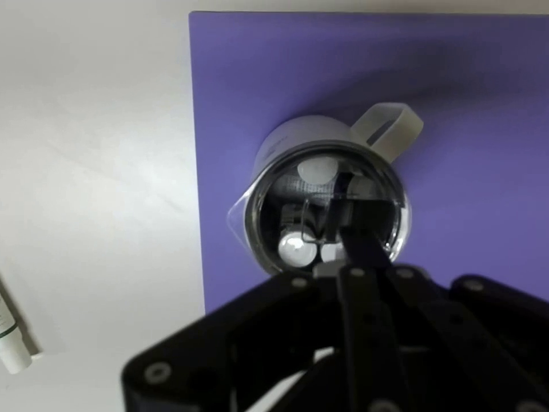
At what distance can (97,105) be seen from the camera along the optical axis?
0.291 m

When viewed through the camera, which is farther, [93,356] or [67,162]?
[93,356]

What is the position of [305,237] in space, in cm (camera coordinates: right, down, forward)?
(1.7, 1.7, 22.6)

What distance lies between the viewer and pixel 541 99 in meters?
0.287

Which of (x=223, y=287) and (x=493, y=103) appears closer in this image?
(x=493, y=103)

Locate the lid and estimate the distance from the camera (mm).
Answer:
(317,191), 228 mm

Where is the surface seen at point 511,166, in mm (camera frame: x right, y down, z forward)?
(173, -29, 303)

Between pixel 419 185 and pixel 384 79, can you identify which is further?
pixel 419 185

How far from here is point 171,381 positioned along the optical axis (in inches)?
3.27

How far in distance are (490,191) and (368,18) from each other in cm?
15.5

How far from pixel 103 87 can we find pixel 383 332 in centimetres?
26.3

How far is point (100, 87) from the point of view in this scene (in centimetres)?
28.7

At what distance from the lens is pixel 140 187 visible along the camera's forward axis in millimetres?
311

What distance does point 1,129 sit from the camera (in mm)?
297

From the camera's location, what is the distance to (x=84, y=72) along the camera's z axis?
0.284 metres

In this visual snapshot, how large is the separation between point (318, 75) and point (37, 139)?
0.201 m

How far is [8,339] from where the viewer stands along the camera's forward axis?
0.339 m

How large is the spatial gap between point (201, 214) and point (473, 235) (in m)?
0.210
